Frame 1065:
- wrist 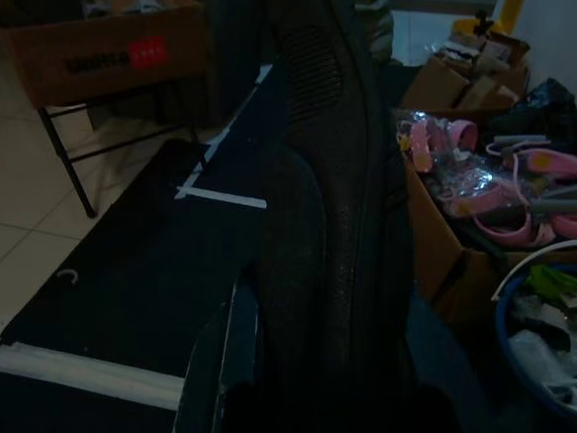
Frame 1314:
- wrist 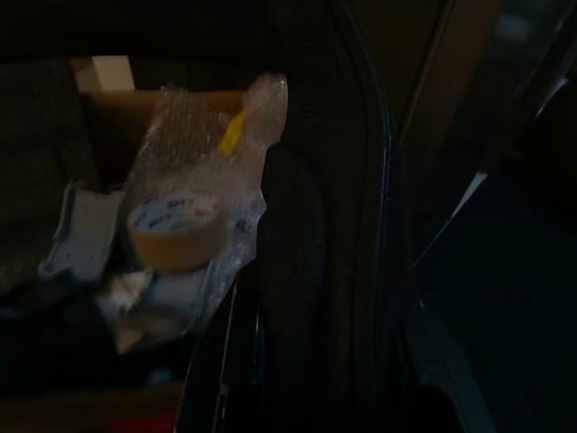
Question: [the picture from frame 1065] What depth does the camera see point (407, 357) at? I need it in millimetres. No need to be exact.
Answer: 66 mm

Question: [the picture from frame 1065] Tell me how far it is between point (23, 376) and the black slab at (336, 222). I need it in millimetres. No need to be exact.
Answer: 1049 mm

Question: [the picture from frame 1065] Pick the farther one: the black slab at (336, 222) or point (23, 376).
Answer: Point (23, 376)

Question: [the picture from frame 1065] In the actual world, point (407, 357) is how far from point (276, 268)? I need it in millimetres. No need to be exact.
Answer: 27 mm

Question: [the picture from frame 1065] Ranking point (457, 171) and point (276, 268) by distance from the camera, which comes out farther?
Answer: Point (457, 171)

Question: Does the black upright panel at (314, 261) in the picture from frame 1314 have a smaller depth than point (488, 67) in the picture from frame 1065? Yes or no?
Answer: Yes

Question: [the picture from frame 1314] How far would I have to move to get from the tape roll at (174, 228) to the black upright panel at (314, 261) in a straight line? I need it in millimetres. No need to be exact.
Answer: 224 mm

